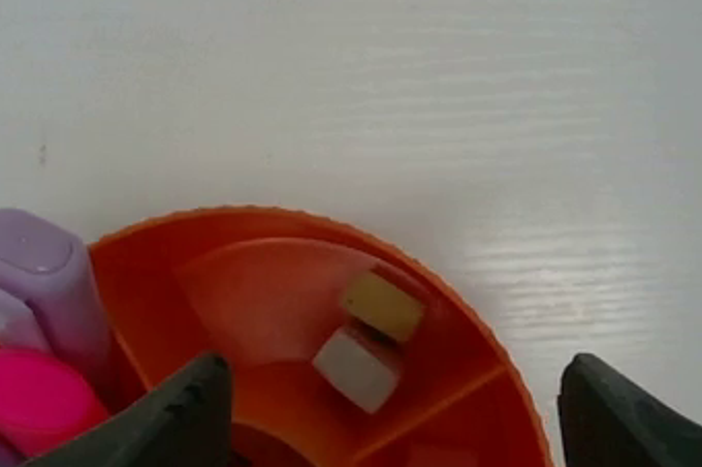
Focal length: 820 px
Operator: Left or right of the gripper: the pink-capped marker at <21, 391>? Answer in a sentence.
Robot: Relative to the end effector, the pink-capped marker at <21, 391> falls on the left.
